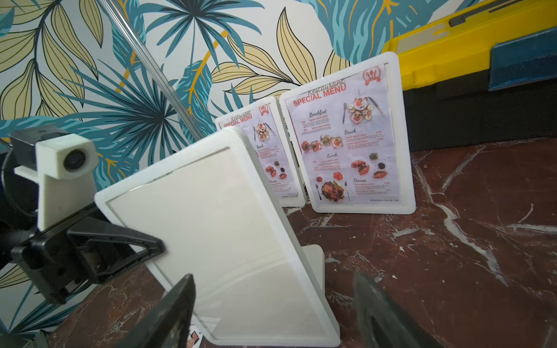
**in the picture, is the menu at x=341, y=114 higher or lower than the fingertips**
higher

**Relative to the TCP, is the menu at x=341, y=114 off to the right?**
yes

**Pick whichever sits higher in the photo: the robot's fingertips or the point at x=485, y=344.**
the robot's fingertips

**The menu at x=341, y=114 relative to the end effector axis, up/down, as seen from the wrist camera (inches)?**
1.2 inches up

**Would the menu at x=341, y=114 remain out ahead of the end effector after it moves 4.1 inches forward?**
yes

